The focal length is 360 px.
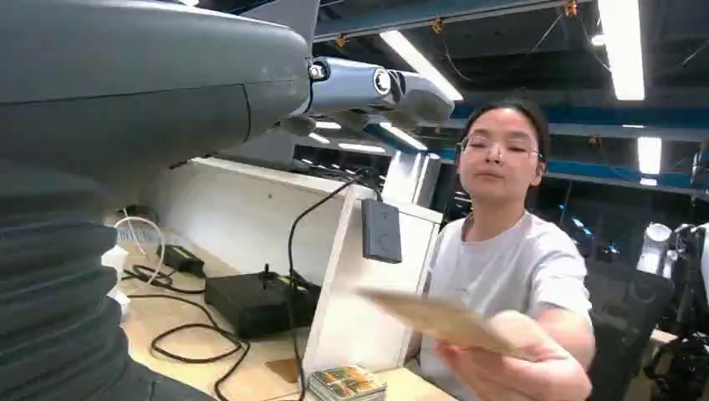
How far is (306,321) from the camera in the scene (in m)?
0.619

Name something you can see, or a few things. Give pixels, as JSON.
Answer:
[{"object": "card", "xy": [440, 317]}, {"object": "white stand", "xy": [356, 284]}]
